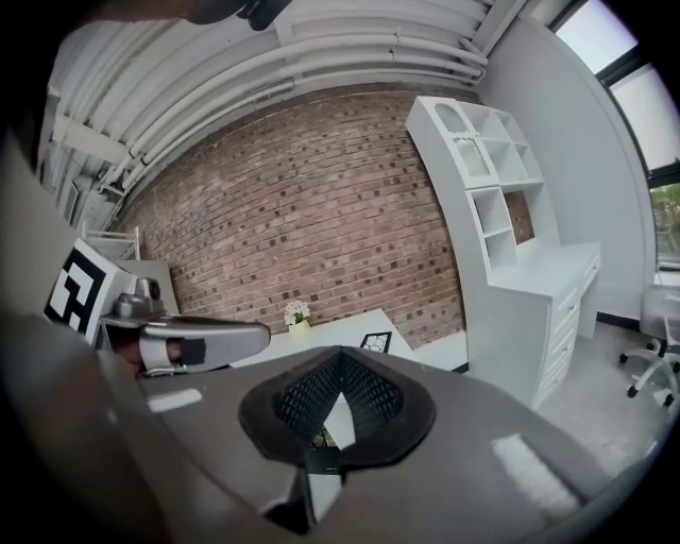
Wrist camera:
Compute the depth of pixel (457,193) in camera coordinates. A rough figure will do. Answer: 28 inches
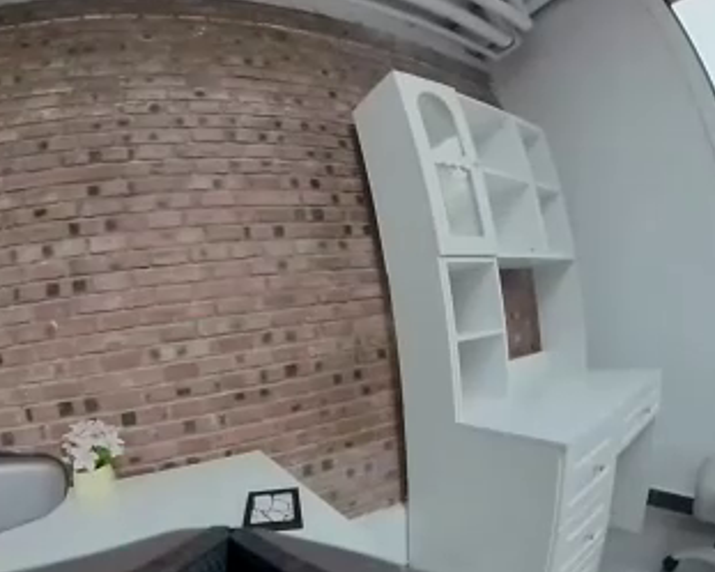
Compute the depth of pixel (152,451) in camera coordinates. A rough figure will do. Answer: 31 inches
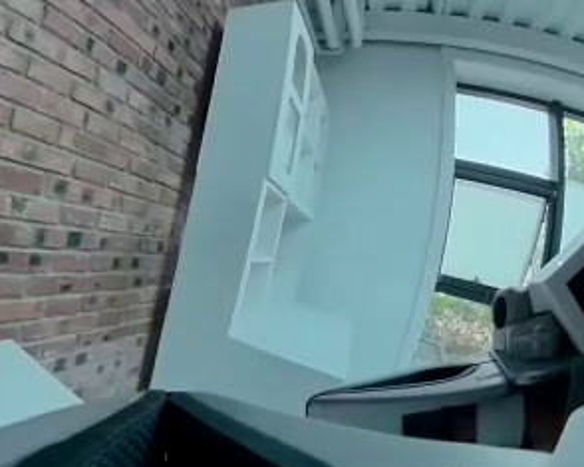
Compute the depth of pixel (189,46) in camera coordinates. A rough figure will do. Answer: 35 inches
